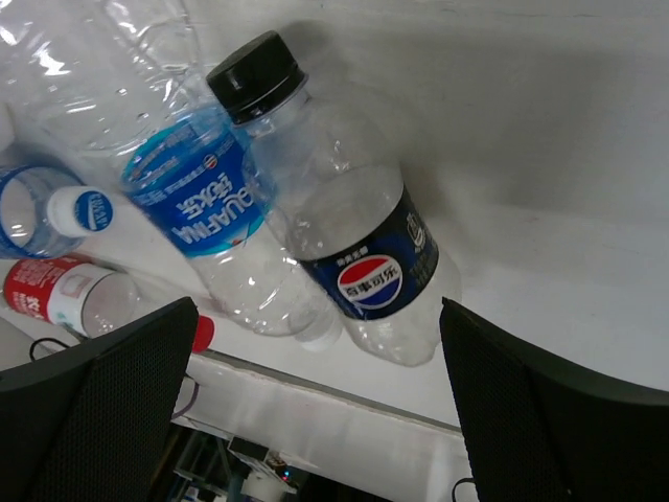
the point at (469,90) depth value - 6 inches.
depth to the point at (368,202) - 6 inches.
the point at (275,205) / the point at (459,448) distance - 17 inches.
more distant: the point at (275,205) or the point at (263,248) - The point at (263,248).
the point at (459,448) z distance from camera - 18 inches.
